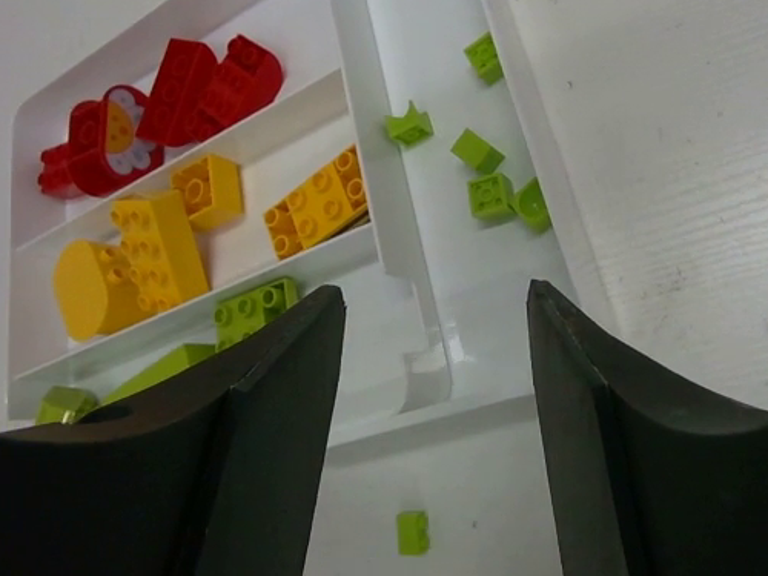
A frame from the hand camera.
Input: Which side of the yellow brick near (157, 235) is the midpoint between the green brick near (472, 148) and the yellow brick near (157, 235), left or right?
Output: right
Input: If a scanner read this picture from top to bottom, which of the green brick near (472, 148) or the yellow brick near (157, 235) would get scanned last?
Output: the yellow brick
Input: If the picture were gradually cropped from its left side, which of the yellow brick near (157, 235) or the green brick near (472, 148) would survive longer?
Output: the green brick
